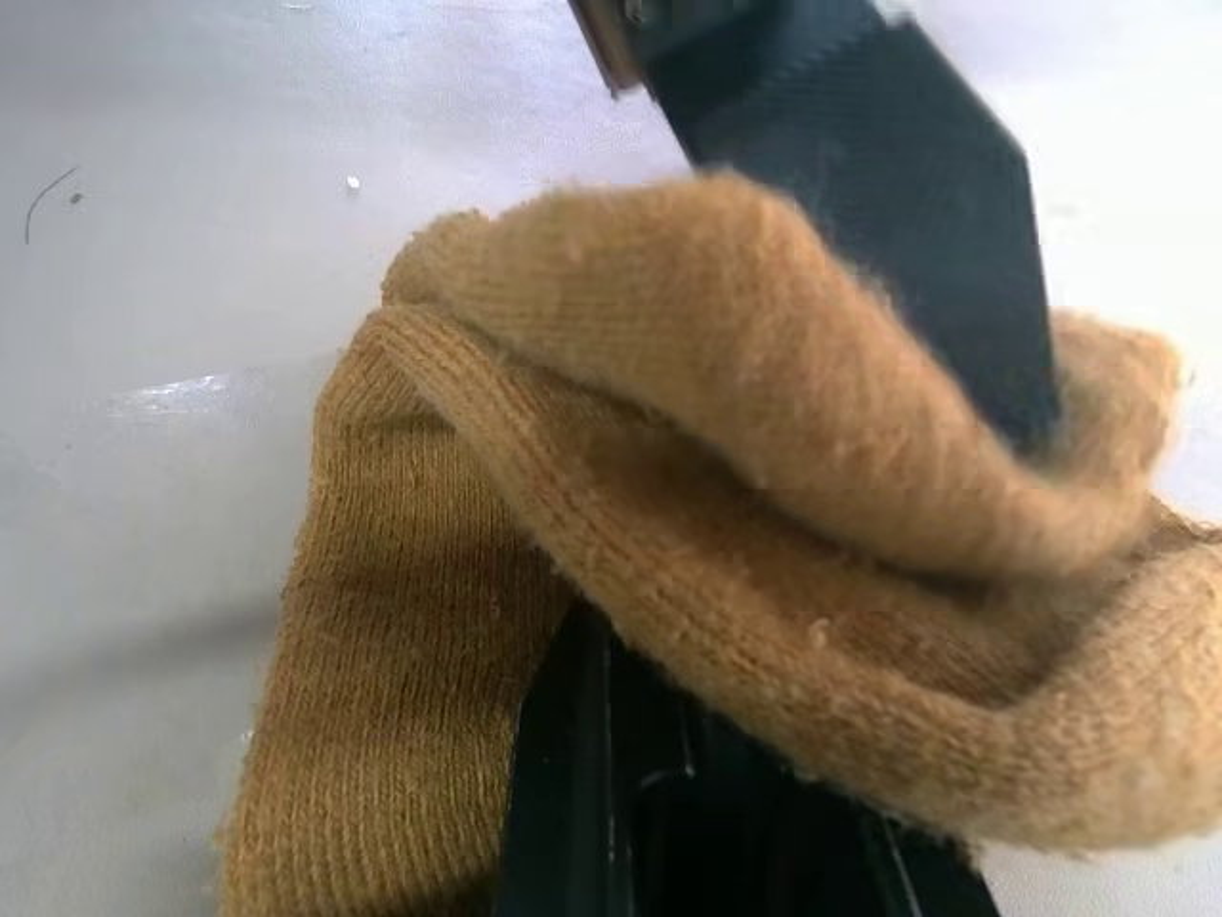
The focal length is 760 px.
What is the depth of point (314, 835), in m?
0.069
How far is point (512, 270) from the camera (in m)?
0.061
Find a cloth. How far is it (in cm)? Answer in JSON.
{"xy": [634, 396], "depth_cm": 6.0}
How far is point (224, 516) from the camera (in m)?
0.101
